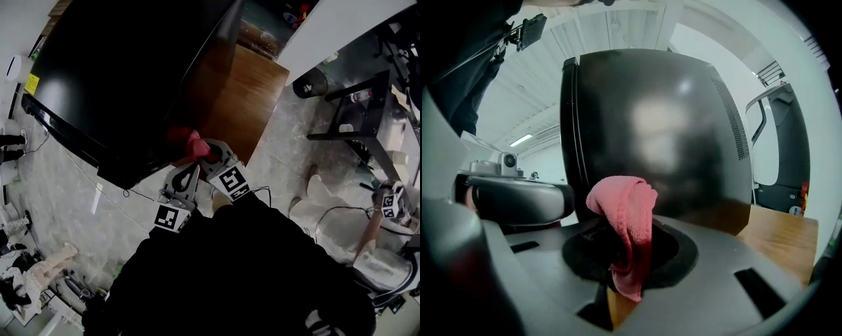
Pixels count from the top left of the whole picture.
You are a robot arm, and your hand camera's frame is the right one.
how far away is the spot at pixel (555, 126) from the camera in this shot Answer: about 2.63 meters
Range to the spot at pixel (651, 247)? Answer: about 0.07 meters
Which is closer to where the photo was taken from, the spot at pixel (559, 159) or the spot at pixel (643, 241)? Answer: the spot at pixel (643, 241)
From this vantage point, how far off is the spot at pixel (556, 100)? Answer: about 1.82 meters
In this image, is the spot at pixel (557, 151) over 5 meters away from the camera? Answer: no
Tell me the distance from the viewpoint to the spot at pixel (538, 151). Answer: about 3.36 meters
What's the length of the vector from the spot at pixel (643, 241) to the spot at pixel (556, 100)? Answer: about 2.97 meters
